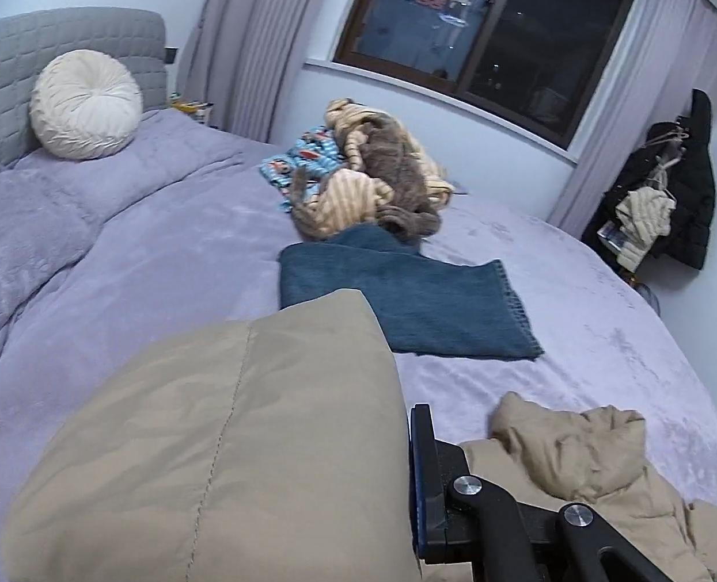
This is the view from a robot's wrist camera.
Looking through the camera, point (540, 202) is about 1.692m away.
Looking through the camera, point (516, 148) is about 1.585m away.
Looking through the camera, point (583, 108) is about 1.474m away.
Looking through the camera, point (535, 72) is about 1.443m away.
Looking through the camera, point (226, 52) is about 1.442m away.
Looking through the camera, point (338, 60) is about 1.579m away.
